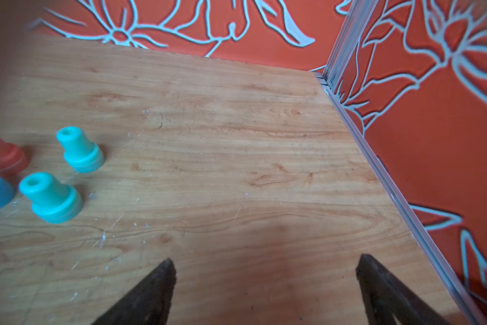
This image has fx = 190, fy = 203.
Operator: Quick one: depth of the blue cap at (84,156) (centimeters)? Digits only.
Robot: 18.0
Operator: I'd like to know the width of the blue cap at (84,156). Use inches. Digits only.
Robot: 1.1
